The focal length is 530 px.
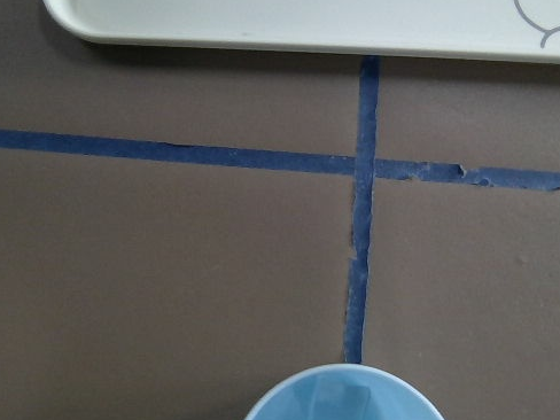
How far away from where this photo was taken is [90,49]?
0.928 ft

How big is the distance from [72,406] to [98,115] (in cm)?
14.5

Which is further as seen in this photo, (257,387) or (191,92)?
(191,92)

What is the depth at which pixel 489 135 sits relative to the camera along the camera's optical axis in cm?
26.9

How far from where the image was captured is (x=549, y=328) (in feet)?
0.83

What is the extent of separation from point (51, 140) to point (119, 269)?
7.6cm

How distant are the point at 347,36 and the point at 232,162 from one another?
0.294 feet

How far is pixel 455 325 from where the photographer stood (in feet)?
0.83

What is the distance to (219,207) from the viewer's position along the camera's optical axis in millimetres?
267

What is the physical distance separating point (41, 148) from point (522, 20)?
10.17 inches

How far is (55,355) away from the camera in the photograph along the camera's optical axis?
0.26 metres

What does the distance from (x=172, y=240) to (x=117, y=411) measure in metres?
0.09

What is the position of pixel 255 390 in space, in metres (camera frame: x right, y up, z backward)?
(-0.012, -0.086, -0.251)

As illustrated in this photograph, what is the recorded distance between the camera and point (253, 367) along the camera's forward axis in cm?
25.3

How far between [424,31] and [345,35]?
0.04 metres

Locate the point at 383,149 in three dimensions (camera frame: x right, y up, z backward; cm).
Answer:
(5.3, 3.1, -26.9)

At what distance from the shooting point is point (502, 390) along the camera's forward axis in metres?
0.25

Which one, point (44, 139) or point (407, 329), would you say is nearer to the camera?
point (407, 329)

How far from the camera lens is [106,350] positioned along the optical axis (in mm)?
256

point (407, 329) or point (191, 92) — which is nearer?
point (407, 329)

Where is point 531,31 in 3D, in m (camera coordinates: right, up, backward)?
(0.131, 0.093, -0.277)
